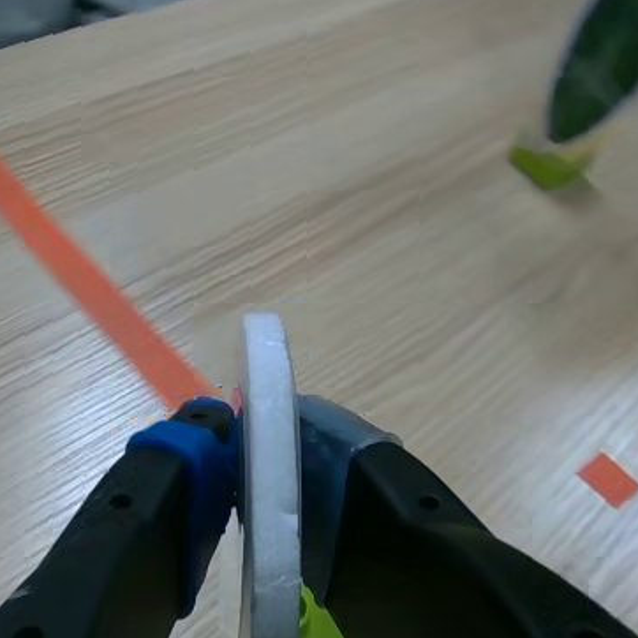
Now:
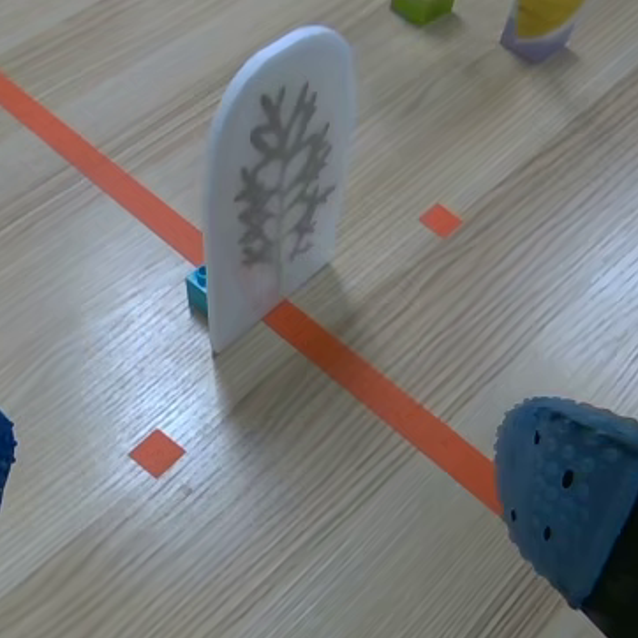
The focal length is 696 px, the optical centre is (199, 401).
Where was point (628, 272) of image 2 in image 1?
out of view
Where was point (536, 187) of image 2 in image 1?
out of view
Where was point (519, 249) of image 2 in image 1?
out of view
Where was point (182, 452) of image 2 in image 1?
out of view
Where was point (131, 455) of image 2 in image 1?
out of view
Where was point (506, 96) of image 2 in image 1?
out of view
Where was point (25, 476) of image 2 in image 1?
out of view
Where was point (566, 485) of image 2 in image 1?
on the gripper
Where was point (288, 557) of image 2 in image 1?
out of view
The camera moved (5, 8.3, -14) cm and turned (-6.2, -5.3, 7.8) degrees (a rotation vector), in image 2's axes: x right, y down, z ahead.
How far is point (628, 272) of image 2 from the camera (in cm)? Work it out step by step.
In image 1: out of view, so can't triangulate
Estimated depth ≈ 37.6 cm
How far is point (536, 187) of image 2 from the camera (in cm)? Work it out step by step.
In image 1: out of view, so can't triangulate
Estimated depth ≈ 40.8 cm
